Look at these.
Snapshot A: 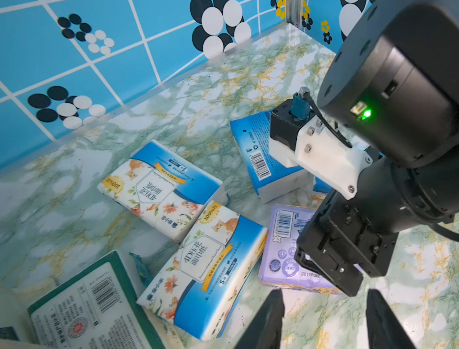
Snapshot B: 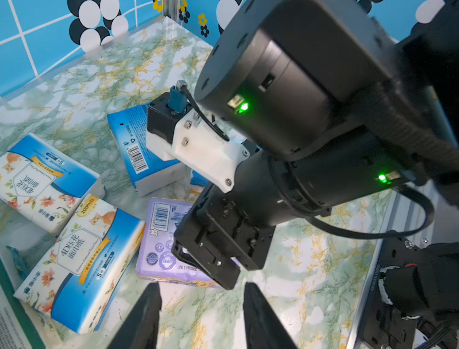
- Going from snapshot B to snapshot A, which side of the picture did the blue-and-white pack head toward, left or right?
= right
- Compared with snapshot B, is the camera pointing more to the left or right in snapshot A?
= left
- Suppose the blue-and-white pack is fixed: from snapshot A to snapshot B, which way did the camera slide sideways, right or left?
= right
